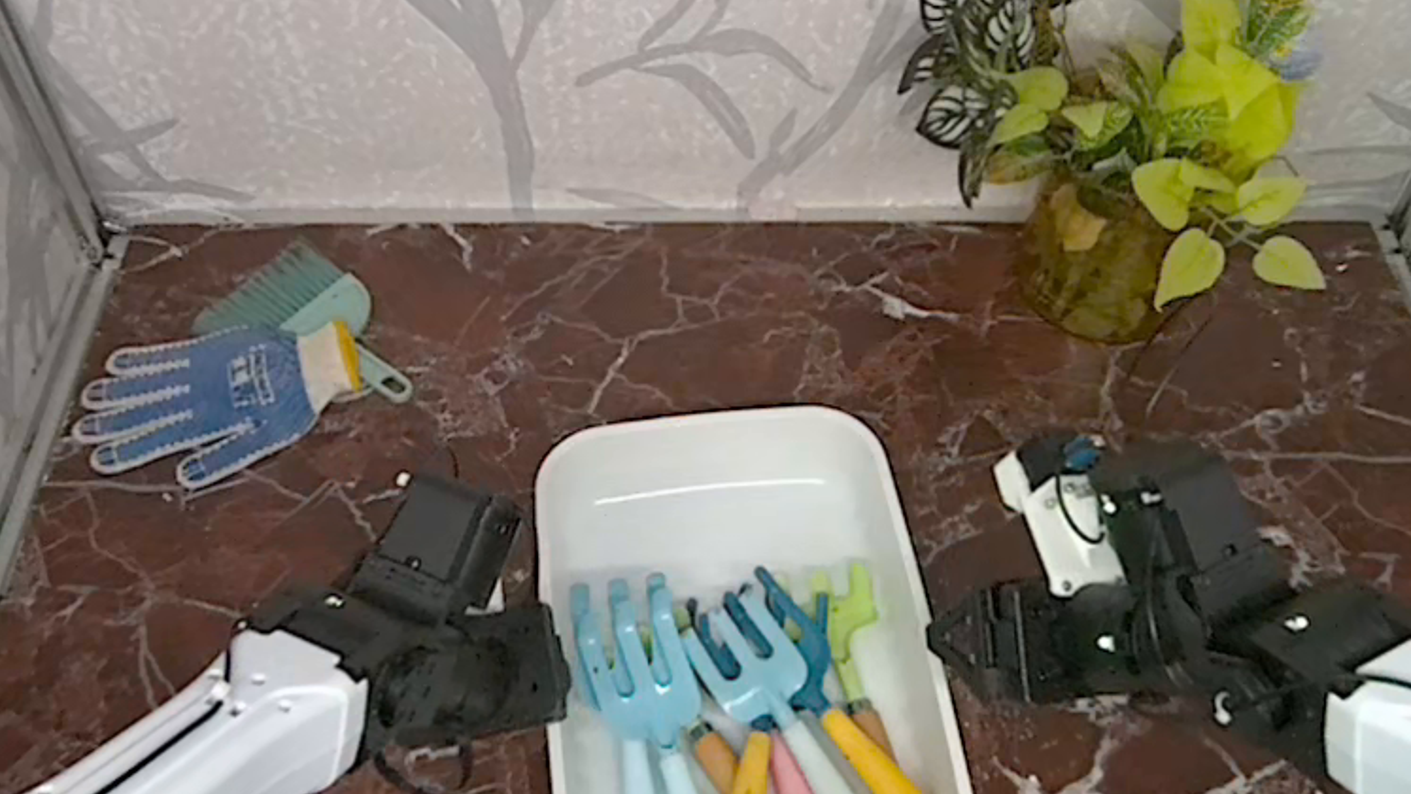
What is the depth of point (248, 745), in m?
0.546
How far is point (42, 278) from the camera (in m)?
1.211
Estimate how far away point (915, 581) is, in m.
0.924
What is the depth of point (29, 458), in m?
1.123
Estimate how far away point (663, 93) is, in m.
1.172
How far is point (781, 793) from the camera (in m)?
0.885
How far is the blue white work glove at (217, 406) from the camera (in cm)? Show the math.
Actual size ≈ 22.8 cm
Edges: (73, 432), (361, 379)
Size in the image = √((361 - 73)² + (432 - 379)²) = 293 px
Focal length ≈ 1390 px
Depth = focal length · actual size / size in the image = 1390 · 22.8 / 293 = 108.2 cm
